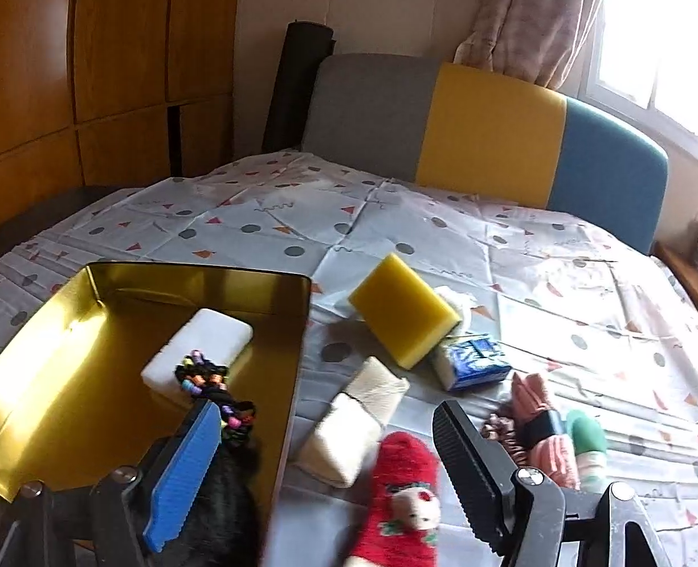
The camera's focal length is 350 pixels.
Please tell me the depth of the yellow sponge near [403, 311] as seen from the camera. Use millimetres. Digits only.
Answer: 321
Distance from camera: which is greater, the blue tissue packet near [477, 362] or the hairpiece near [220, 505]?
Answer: blue tissue packet
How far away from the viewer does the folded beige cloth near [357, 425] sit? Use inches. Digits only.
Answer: 9.1
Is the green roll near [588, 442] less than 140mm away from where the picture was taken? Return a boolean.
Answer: false
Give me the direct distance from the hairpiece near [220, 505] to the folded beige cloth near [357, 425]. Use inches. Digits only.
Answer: 4.4
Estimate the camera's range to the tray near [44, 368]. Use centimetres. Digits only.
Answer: 24.6
